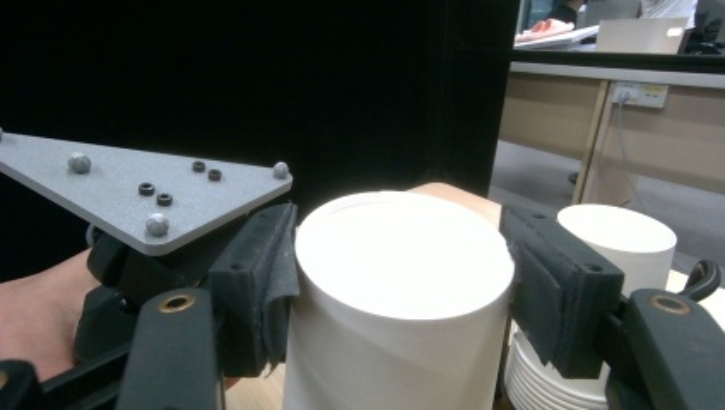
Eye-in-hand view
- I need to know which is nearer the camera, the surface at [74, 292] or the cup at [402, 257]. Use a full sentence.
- Weighing the surface at [74, 292] against the cup at [402, 257] for camera distance, the nearer is the cup at [402, 257].
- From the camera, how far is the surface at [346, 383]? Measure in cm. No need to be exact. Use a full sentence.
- The distance from the camera to the surface at [346, 383] is 8 centimetres.
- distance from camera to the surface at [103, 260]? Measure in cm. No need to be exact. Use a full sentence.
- The estimated depth of the surface at [103, 260] from the camera is 12 centimetres.
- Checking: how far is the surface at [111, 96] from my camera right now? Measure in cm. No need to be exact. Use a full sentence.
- By my estimate, the surface at [111, 96] is 73 centimetres from the camera.
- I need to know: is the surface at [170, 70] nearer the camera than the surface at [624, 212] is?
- nope
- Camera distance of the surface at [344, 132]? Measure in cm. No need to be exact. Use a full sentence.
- The photo places the surface at [344, 132] at a depth of 120 centimetres.
